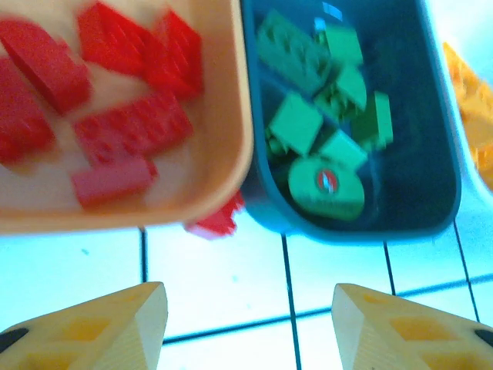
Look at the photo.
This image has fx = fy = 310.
Q1. Which way should the camera pan to push the red plastic brick located at (40, 57) out of the frame as quickly as possible: right or left?
A1. right

Q2. Suppose the red plastic brick located at (40, 57) is pushed on its right side, camera view. Does it slide toward the red lego located at (173, 50)?
A2. no

